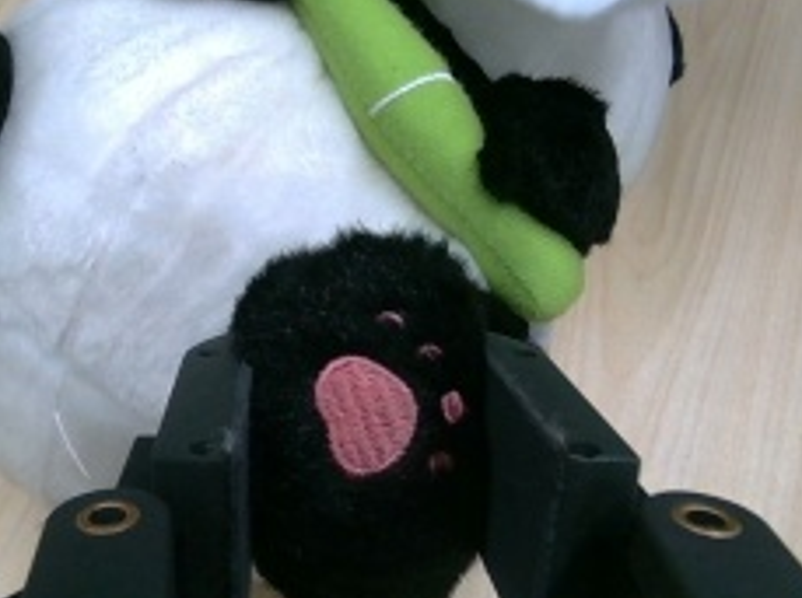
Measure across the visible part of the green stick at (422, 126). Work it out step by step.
Real size ~ 1.8 cm
Opposite edges: (376, 156), (468, 98)
Size in the image = sqrt((468 - 376)**2 + (156 - 98)**2) = 109 px
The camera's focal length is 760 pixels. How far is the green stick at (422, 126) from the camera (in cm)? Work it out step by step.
Distance from the camera = focal length * real size / size in the image = 760 * 1.8 / 109 = 12.6 cm
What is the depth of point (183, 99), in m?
0.127
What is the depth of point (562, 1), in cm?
12.3
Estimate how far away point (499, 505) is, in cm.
8.8
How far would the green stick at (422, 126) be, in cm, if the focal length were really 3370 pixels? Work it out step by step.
Distance from the camera = focal length * real size / size in the image = 3370 * 1.8 / 109 = 55.7 cm
